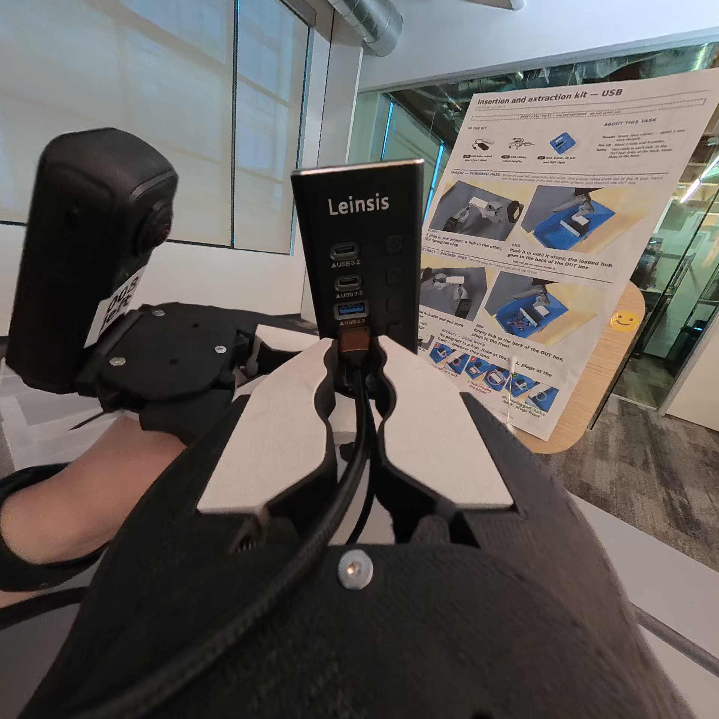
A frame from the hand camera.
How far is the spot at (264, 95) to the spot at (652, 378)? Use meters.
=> Around 5.70 m.
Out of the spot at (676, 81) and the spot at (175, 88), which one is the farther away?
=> That's the spot at (175, 88).
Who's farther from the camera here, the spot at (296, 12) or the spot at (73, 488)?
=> My answer is the spot at (296, 12).
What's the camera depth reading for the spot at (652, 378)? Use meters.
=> I'd say 4.11 m.
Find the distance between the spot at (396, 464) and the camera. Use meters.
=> Somewhere near 0.07 m.
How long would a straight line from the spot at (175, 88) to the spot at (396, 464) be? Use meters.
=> Straight line: 3.29 m.
